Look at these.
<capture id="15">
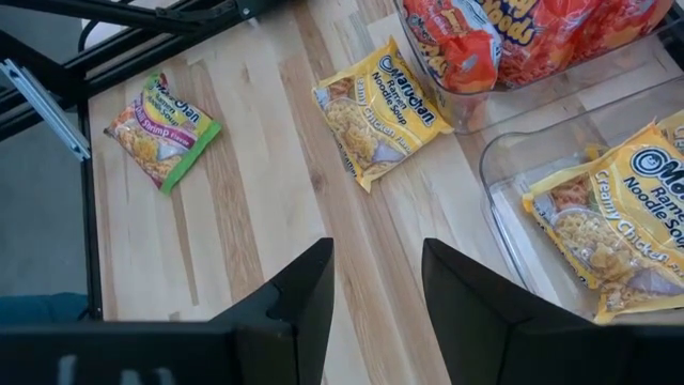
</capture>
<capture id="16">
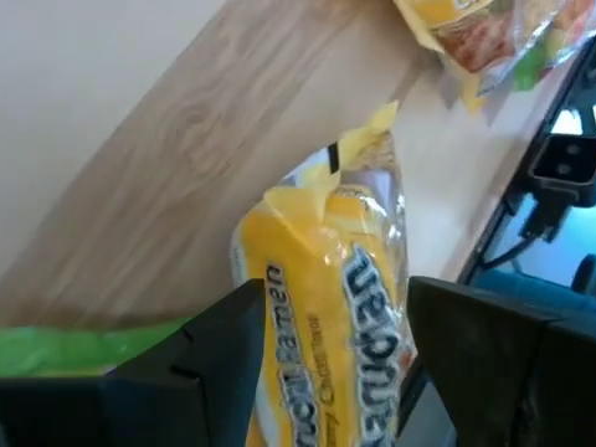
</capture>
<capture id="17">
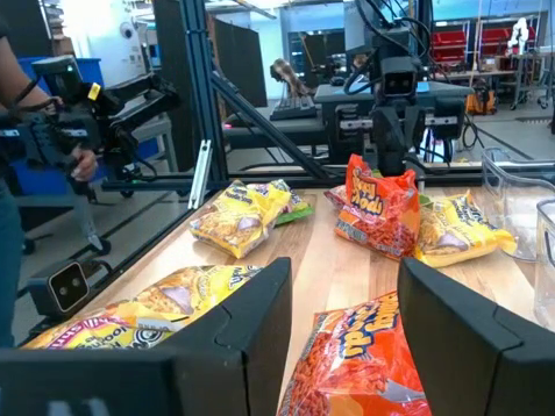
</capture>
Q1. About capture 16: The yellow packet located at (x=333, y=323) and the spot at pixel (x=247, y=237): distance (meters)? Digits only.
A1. 0.037

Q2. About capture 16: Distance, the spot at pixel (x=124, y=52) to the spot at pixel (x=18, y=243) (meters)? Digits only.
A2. 0.069

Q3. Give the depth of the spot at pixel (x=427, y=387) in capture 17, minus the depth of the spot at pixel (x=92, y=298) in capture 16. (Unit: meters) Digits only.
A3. -0.056

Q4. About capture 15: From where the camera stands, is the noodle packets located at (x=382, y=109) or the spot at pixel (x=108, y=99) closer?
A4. noodle packets located at (x=382, y=109)

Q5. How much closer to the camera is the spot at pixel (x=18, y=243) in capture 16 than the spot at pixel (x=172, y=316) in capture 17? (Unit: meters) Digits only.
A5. 0.198

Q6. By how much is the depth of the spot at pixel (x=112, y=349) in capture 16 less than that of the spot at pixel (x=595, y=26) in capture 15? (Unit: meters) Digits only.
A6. 0.180

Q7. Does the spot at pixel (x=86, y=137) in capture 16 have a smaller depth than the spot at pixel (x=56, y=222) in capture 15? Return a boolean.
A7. True

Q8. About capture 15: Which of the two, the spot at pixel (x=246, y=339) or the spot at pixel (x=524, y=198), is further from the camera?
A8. spot at pixel (x=524, y=198)

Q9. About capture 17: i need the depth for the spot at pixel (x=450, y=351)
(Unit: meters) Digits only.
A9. 0.070

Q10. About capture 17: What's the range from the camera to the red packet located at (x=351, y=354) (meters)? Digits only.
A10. 0.244

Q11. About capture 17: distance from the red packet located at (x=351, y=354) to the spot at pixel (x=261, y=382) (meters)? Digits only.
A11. 0.194

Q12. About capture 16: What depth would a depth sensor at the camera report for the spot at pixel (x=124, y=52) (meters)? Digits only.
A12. 0.130

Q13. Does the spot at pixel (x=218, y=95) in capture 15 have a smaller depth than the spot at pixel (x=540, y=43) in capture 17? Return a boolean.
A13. True

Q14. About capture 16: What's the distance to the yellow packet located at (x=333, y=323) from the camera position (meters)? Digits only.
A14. 0.123

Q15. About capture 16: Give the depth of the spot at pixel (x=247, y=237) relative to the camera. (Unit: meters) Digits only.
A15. 0.126

